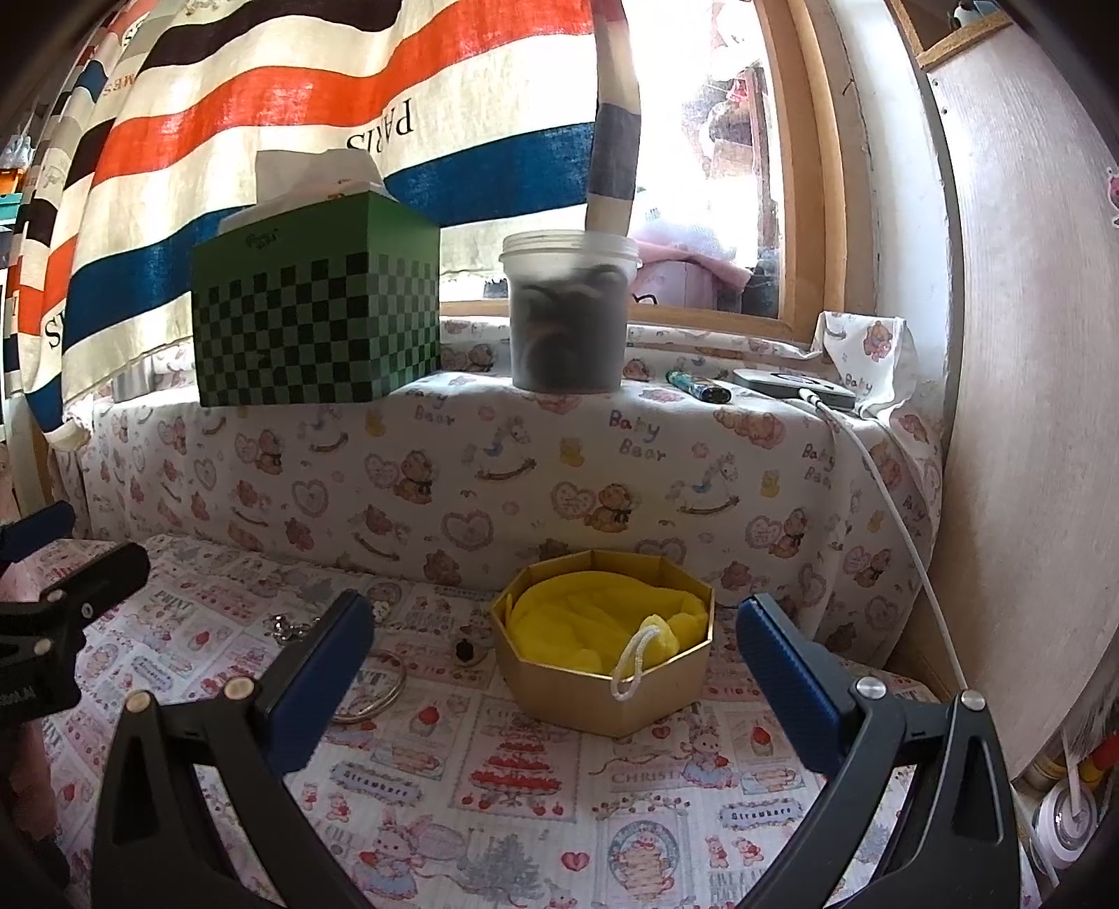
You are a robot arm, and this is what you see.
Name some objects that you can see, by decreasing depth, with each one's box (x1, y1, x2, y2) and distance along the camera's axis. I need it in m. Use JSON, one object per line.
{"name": "black electronic device", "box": [733, 368, 856, 410], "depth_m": 0.272}
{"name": "clear plastic container", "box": [501, 230, 640, 394], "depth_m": 0.248}
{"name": "yellow cloth pouch", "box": [506, 571, 708, 678], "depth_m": 0.244}
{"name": "silver chain bracelet", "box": [266, 613, 407, 725], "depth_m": 0.230}
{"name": "green checkered tissue box", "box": [192, 192, 439, 407], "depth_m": 0.218}
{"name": "white cable", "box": [611, 625, 660, 701], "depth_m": 0.175}

